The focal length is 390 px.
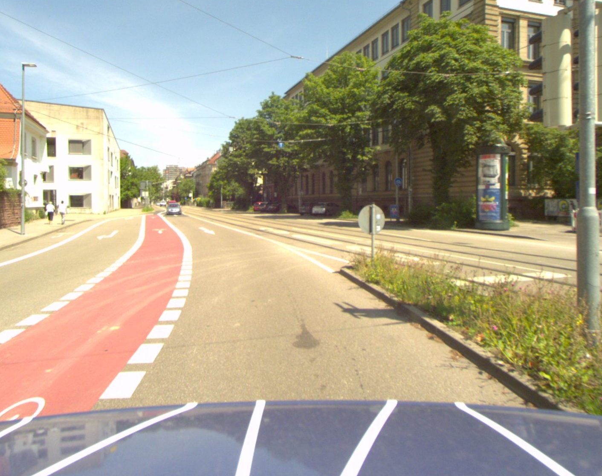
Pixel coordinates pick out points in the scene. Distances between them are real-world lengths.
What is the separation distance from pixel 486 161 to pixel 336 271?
15.6 m

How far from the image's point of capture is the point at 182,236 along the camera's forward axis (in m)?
18.6

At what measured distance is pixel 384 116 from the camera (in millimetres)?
22766

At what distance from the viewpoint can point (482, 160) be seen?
21280 millimetres

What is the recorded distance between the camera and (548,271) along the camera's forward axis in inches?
379

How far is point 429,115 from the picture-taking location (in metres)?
21.4

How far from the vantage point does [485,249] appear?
13.8 m

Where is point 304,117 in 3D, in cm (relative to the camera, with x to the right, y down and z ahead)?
(19, -1016, 3199)

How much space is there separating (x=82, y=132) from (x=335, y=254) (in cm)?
4637

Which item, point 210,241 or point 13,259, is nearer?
point 13,259

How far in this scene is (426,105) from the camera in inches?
815

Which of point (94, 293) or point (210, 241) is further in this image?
point (210, 241)

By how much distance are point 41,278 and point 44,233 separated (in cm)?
1402

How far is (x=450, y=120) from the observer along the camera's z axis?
2202 centimetres

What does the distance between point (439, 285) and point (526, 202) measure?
89.5 ft

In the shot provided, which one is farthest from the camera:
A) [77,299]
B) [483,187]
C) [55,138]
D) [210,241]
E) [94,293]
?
[55,138]

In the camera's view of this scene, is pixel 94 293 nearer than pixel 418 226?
Yes

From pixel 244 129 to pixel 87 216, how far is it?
30.1m

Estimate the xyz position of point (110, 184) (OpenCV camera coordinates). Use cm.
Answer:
(-2627, -736, 5046)

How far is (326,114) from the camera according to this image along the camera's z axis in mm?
33604

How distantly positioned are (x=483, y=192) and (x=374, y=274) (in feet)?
54.7

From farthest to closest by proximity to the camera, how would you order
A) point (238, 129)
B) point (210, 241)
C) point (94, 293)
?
1. point (238, 129)
2. point (210, 241)
3. point (94, 293)

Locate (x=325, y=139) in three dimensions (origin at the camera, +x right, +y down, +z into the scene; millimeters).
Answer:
(1926, -8562, 33272)
